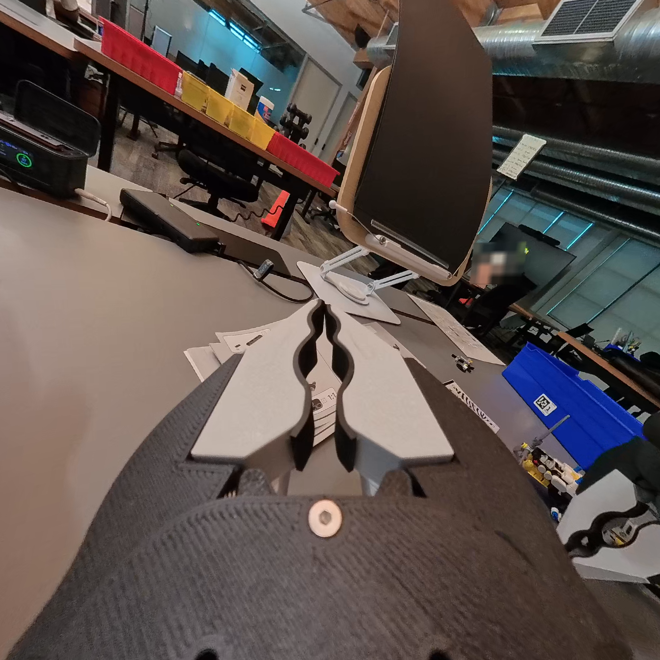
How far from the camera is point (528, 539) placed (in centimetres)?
5.1

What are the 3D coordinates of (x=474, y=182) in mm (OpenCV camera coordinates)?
(266, -272, 510)

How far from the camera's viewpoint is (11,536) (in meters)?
0.119

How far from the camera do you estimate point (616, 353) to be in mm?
1483

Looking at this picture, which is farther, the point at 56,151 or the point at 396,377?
the point at 56,151

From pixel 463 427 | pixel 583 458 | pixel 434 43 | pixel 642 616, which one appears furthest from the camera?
pixel 583 458

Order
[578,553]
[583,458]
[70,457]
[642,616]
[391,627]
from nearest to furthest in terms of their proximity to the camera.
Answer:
[391,627]
[70,457]
[578,553]
[642,616]
[583,458]

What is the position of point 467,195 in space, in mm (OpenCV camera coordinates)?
(251, -246, 505)

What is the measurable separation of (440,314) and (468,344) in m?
0.151

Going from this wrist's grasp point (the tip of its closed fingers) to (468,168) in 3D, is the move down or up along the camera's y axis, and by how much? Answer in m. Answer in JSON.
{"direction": "up", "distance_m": 0.274}

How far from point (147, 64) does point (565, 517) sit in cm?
178.7

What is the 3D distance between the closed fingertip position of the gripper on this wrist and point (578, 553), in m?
0.304

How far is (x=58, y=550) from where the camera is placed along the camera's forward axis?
122 mm

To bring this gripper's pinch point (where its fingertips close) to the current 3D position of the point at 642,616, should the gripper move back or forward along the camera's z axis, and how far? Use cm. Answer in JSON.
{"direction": "forward", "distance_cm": 13.0}

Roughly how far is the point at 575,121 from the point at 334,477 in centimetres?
606.1

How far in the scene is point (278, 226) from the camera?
6.721 feet

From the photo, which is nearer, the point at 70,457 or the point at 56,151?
the point at 70,457

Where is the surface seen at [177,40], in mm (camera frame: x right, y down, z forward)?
(-2572, -4891, 4671)

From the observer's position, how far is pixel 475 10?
11.527 feet

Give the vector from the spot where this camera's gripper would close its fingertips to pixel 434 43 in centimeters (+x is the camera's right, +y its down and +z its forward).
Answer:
(15.9, -42.3, 27.0)

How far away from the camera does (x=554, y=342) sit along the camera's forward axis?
12.621 feet

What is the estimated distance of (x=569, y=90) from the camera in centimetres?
354.7

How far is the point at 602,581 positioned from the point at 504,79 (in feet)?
19.391

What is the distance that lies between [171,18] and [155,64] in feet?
18.354

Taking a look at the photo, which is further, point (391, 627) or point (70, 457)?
point (70, 457)

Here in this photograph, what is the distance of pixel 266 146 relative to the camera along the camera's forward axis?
143.4cm

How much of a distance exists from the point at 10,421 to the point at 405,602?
21.0 cm
